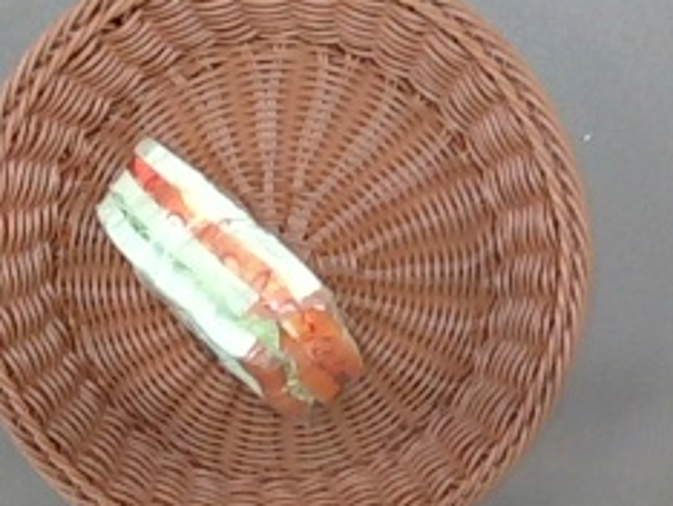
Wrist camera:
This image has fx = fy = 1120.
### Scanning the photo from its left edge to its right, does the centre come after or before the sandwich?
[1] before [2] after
2

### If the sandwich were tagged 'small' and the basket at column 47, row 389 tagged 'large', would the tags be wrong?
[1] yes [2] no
2

